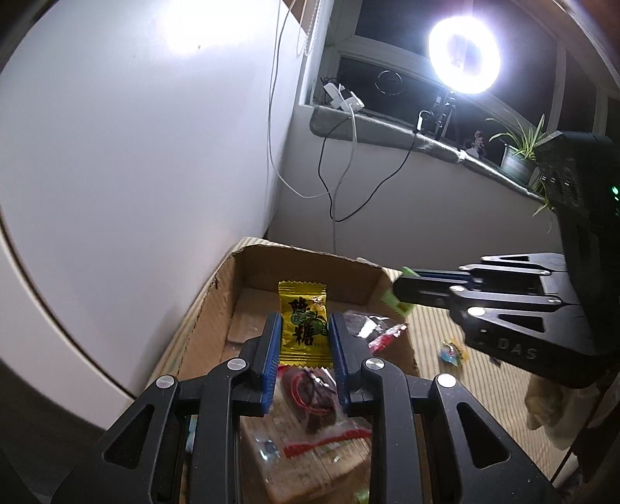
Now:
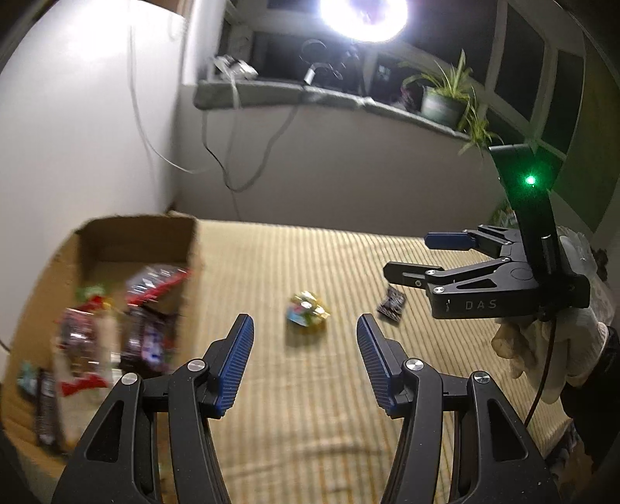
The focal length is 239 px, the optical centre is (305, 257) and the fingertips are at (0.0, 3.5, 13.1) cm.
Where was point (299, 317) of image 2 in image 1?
[453, 359]
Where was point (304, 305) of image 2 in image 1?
[453, 349]
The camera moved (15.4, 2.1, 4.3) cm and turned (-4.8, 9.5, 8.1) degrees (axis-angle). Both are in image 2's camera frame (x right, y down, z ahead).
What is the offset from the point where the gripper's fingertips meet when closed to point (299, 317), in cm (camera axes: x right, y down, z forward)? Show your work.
Match in image 1: (453, 359)
Lens distortion: too large to triangulate
Depth ~ 21.4 cm
Right of the camera = (x - centre x) * depth / focal length = (299 - 305) * 21.4 / 239 = -0.5 cm
Down from the camera = (y - centre y) * depth / focal length = (317 - 257) * 21.4 / 239 = 5.4 cm
From the fingertips = (right, down, depth) - fingertips = (-0.5, 5.4, 21.4) - (0.0, 3.5, 13.1) = (-0.5, 1.9, 8.3) cm
Is that point where the fingertips would close? no
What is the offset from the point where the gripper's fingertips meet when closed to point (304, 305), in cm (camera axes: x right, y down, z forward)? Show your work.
Match in image 1: (453, 349)
Lens distortion: too large to triangulate
Depth ~ 22.5 cm
Right of the camera = (x - centre x) * depth / focal length = (304 - 305) * 22.5 / 239 = -0.1 cm
Down from the camera = (y - centre y) * depth / focal length = (305 - 257) * 22.5 / 239 = 4.5 cm
From the fingertips = (right, down, depth) - fingertips = (-0.1, 4.5, 22.5) - (0.0, 3.5, 13.1) = (-0.1, 1.0, 9.4) cm
Is that point where the fingertips would close? no
